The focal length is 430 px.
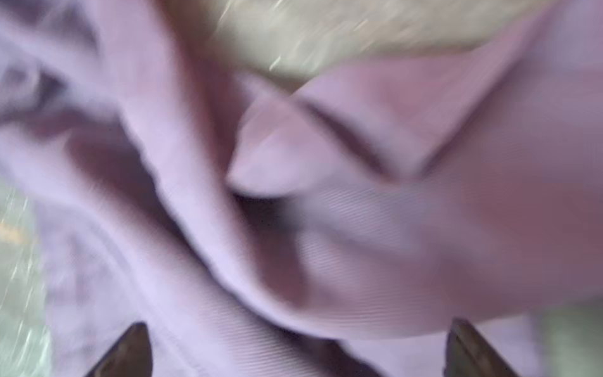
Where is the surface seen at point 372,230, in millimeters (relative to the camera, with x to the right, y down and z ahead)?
(30, 15, 189)

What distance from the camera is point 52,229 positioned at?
0.864ft

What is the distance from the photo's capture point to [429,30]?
22.7 centimetres

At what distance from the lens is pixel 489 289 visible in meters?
0.174

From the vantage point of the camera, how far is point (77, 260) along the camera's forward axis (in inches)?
10.15

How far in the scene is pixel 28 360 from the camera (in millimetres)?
260

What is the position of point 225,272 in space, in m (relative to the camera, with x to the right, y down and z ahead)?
(-0.032, 0.031, 0.186)

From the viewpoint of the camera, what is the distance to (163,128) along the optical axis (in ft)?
0.650

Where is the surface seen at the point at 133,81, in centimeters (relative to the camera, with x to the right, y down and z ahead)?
(-8.4, -5.1, 20.5)

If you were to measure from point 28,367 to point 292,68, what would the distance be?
21.9cm

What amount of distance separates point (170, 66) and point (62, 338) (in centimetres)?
15.9

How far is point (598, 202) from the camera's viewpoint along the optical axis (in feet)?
0.584

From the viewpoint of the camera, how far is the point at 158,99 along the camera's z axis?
20.1 centimetres

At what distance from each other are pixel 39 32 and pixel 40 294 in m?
0.144

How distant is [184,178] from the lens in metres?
0.193
